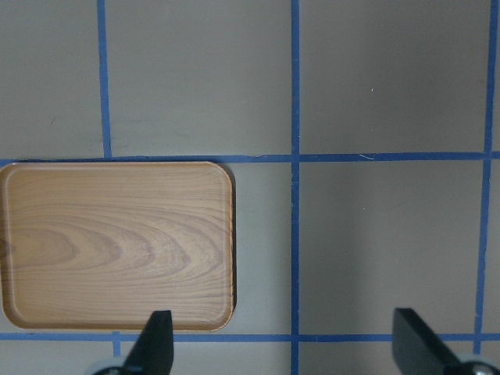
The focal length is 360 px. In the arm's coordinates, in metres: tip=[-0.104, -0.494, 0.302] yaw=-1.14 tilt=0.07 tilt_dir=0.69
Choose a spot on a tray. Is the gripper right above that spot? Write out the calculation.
Tray: pixel (108, 244)
Where the gripper would land: (268, 222)
Gap right in the image: about -0.213 m
Gap up in the image: about -0.024 m
Image right, in the arm's axes = (cos(yaw), sin(yaw)) = (cos(-1.14), sin(-1.14)) = (0.418, -0.909)
Image up, in the arm's axes = (-sin(yaw), cos(yaw)) = (0.909, 0.418)
Move = gap right * image right + gap up * image up = -0.213 * (0.418, -0.909) + (-0.024) * (0.909, 0.418) = (-0.111, 0.184) m
Target = tip + move = (-0.104, -0.494) + (-0.111, 0.184) = (-0.215, -0.310) m
Distance to move = sqrt((-0.111)^2 + 0.184^2) = 0.215 m
Lined up (within 0.02 m)? 0.215 >= 0.02, so no
